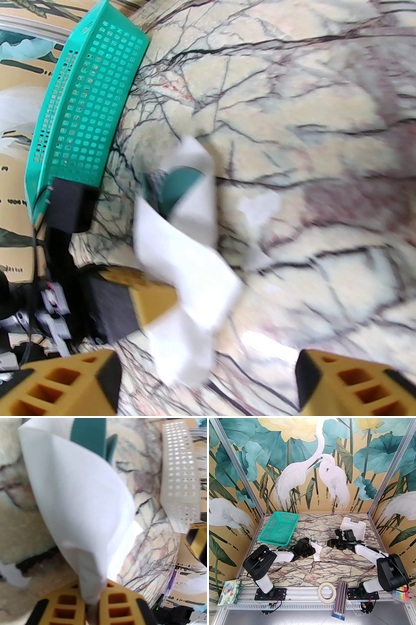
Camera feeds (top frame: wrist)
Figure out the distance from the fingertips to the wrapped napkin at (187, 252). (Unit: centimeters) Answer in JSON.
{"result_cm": 10.9}

